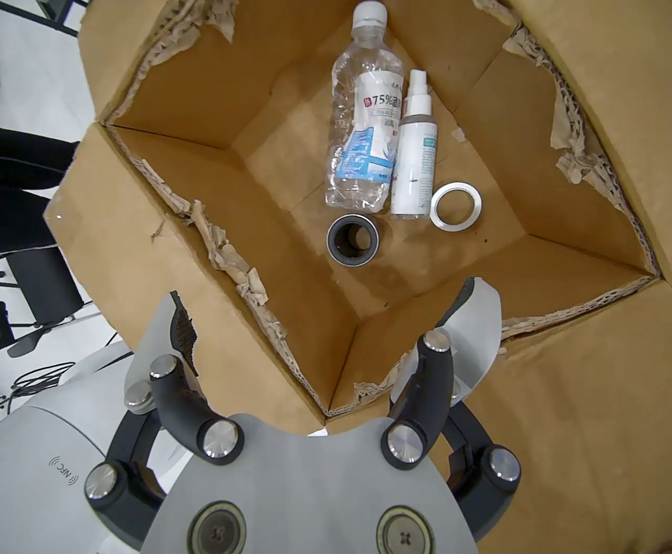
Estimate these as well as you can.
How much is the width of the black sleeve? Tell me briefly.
In reality, the black sleeve is 51 mm wide.

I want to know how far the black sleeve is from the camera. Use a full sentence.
The z-distance from the camera to the black sleeve is 248 mm.

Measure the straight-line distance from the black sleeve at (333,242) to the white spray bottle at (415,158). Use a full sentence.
As the crow flies, the black sleeve to the white spray bottle is 112 mm.

